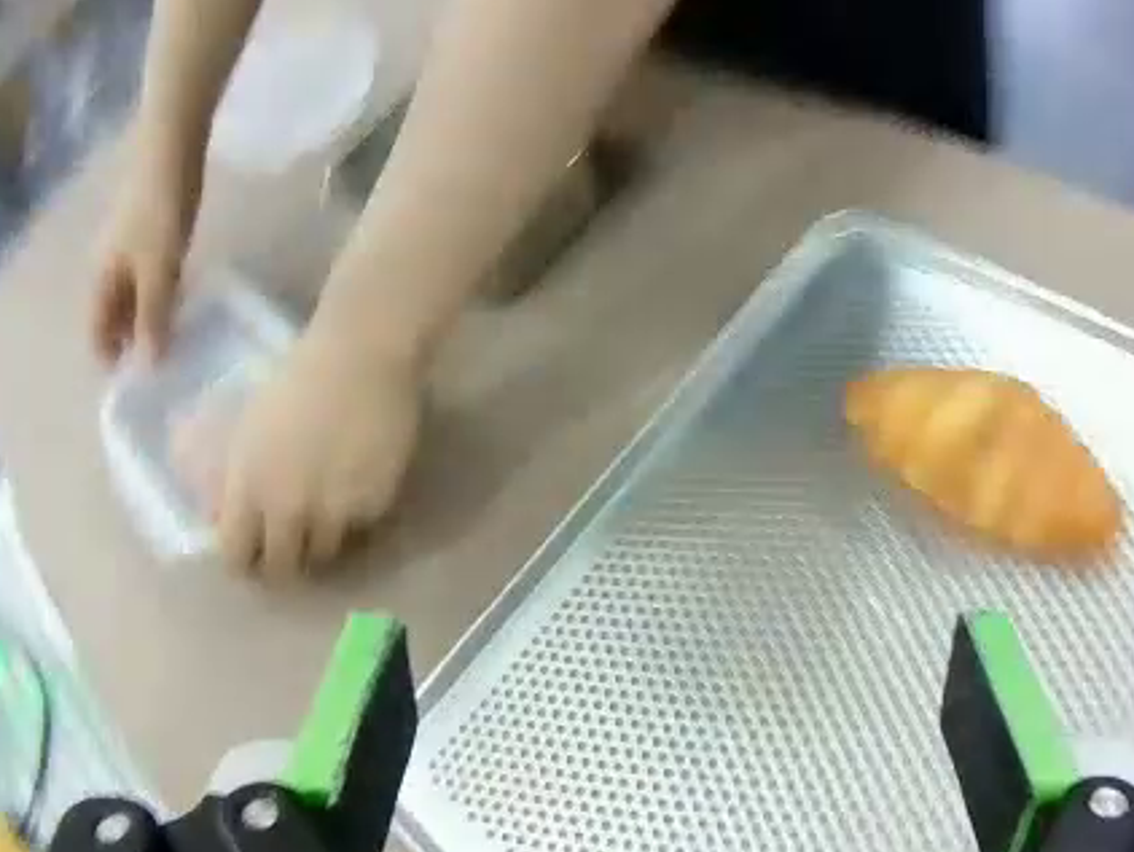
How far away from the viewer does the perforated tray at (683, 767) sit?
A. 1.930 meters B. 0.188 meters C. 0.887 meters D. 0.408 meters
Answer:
D
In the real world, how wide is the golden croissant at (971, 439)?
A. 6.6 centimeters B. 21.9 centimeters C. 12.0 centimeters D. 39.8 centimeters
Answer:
A
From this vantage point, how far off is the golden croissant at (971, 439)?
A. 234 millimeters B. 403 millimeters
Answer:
B
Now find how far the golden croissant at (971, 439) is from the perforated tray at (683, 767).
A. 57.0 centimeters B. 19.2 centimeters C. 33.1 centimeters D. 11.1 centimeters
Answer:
B
